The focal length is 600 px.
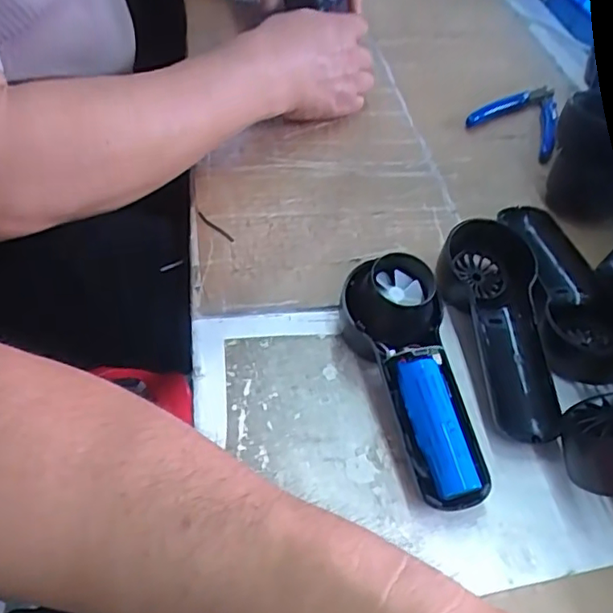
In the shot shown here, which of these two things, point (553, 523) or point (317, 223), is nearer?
point (553, 523)

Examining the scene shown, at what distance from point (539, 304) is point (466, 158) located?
18.1 centimetres

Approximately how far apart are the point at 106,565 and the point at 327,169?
350mm

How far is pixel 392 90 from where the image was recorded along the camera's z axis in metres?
0.56

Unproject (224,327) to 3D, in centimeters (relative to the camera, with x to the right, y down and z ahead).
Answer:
(-5.2, 1.3, 37.9)

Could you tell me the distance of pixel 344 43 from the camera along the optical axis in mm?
493

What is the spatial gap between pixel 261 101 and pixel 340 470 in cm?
28.6

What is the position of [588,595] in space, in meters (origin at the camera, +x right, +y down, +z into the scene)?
(0.138, 0.141, 0.293)

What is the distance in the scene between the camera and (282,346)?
0.37 metres

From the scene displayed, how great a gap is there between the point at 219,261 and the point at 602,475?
262 mm

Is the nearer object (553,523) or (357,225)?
(553,523)

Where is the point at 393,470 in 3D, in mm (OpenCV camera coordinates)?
(48, 89, 328)

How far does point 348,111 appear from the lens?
0.52 metres

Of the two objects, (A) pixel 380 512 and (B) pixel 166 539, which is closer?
(B) pixel 166 539

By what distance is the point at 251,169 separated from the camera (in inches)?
18.88

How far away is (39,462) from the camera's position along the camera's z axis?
0.23 metres

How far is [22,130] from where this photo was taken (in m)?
0.35

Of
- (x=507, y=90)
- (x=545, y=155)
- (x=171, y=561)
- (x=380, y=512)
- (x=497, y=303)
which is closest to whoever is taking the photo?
(x=171, y=561)

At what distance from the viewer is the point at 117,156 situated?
1.286 ft

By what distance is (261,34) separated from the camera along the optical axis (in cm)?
45.8

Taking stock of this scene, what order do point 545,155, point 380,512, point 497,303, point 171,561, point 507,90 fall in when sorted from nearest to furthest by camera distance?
point 171,561 < point 380,512 < point 497,303 < point 545,155 < point 507,90

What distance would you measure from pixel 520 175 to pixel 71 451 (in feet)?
1.37

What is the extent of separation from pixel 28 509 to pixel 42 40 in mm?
468
